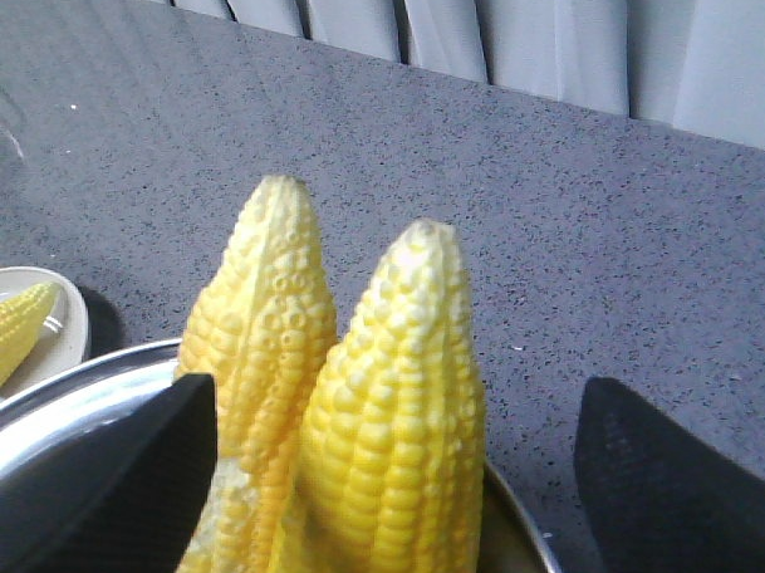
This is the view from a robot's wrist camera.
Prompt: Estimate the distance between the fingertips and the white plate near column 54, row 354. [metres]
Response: around 0.348 metres

